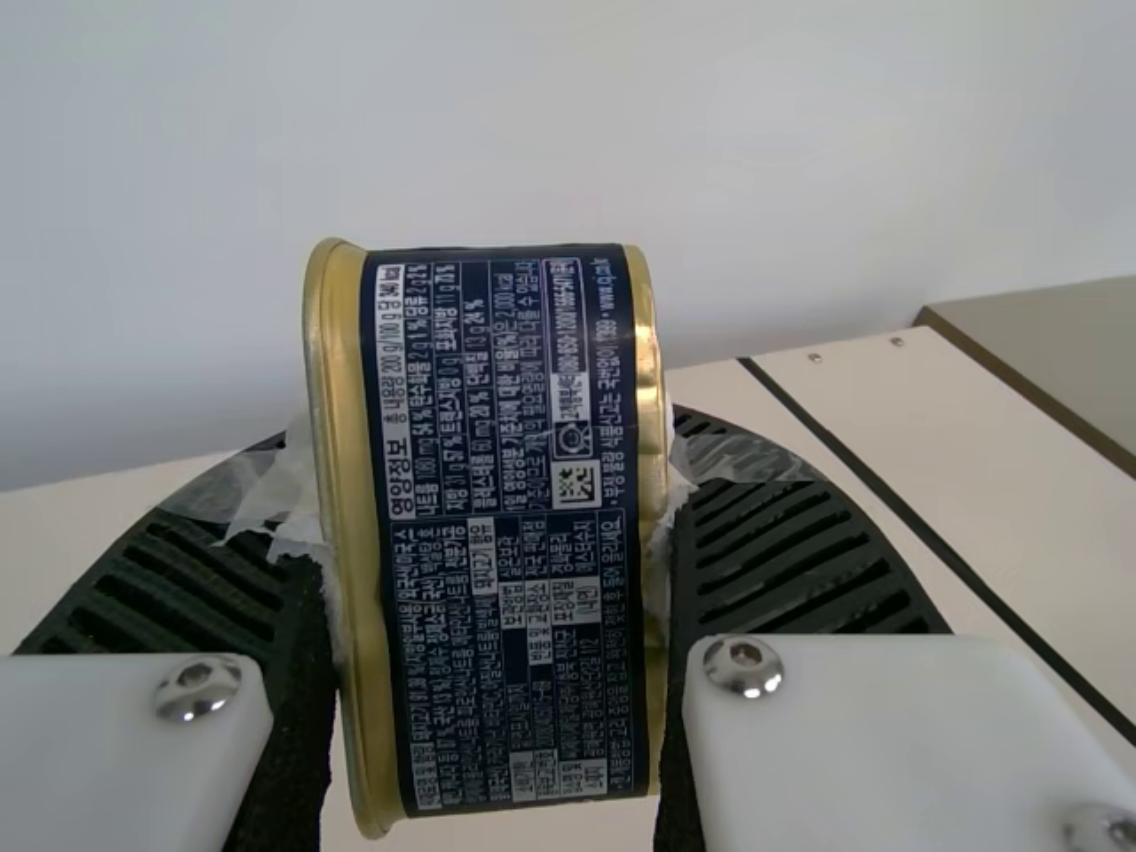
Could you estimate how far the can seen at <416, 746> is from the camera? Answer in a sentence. The depth of the can seen at <416, 746> is 9.9 cm.
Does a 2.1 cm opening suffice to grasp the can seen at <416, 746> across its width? No.
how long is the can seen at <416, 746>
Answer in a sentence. The estimate for the length of the can seen at <416, 746> is 8.2 cm.
